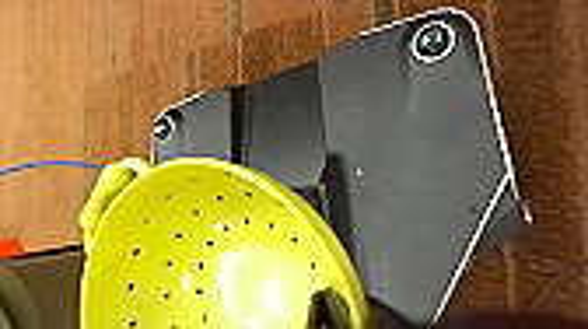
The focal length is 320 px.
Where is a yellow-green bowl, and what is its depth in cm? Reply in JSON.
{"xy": [215, 250], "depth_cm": 15.7}
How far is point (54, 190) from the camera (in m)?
1.420
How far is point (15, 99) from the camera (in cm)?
162.4
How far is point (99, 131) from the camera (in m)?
1.262
